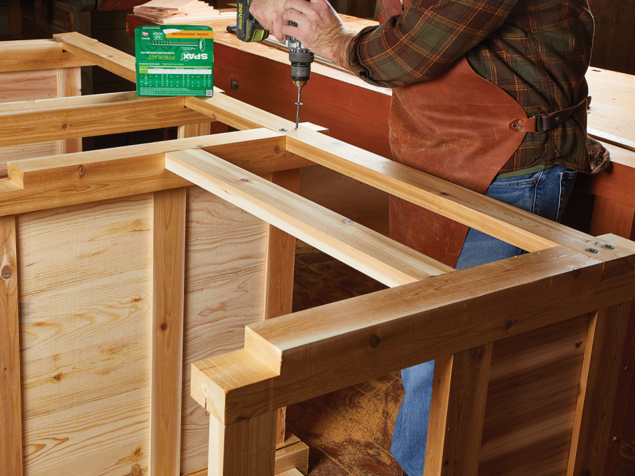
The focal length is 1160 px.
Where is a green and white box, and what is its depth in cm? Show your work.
Location: (174, 60)
Opposite edges: (135, 50), (212, 68)
Size in the image = sqrt((212 - 135)^2 + (68 - 50)^2) = 79 px
True size: about 16.2 cm
Depth = focal length * true size / size in the image = 1160 * 16.2 / 79 = 237.9 cm
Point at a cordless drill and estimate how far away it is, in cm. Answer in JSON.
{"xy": [261, 34], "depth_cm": 233.9}
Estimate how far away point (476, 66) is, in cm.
192.3
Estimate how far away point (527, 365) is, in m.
1.683
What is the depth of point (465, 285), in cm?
160.0
